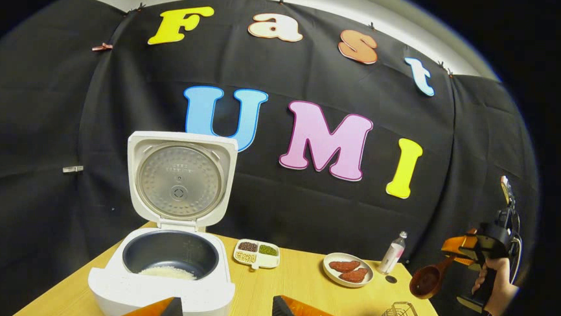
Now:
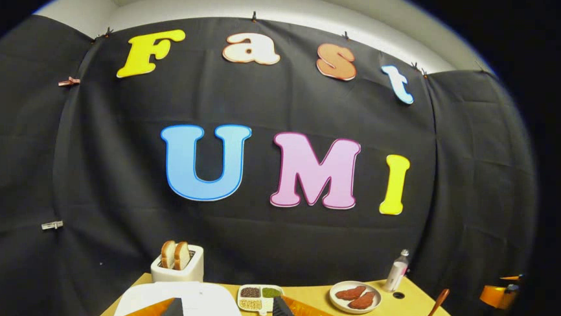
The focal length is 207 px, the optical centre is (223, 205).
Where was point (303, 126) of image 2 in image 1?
[318, 97]
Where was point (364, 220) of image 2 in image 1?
[369, 196]
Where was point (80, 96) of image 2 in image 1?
[112, 59]
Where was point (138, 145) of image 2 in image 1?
[162, 101]
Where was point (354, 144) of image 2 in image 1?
[367, 121]
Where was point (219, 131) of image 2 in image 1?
[237, 94]
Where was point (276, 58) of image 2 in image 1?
[299, 37]
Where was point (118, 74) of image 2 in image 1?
[149, 41]
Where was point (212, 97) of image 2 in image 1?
[234, 65]
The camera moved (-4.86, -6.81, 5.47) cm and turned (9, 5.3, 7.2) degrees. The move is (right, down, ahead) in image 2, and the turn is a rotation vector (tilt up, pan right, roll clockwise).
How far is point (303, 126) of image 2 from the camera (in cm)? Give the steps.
Same point in image 1: (318, 97)
Lens distortion: too large to triangulate
Depth by eye ≈ 67.2 cm
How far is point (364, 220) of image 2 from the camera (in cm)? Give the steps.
Same point in image 1: (369, 196)
Lens distortion: too large to triangulate
Depth by eye ≈ 72.2 cm
